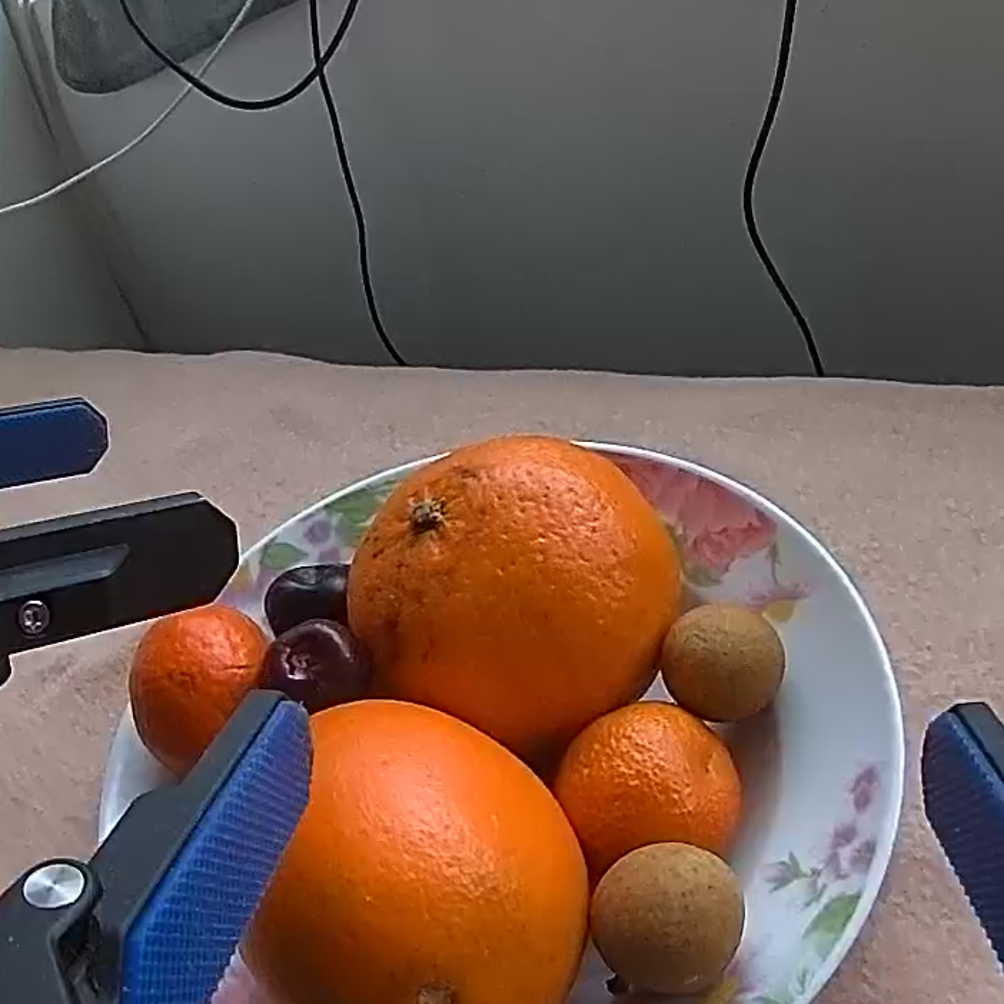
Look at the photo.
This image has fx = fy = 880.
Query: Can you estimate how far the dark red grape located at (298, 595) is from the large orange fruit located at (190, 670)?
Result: 4.0 centimetres
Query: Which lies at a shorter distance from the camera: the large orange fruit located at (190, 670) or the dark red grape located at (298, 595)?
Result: the large orange fruit
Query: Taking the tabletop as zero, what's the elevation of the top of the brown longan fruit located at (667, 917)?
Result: 4.4 centimetres
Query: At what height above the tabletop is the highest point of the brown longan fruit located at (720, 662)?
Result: 4.1 centimetres
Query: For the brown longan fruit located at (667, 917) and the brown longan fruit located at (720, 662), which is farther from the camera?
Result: the brown longan fruit located at (720, 662)
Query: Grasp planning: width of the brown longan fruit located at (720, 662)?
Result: 2.5 centimetres
